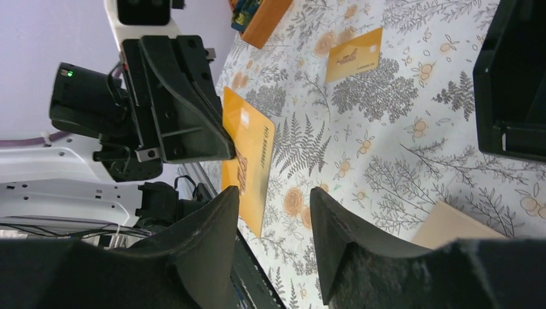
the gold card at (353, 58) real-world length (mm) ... 80
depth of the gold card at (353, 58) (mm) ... 363
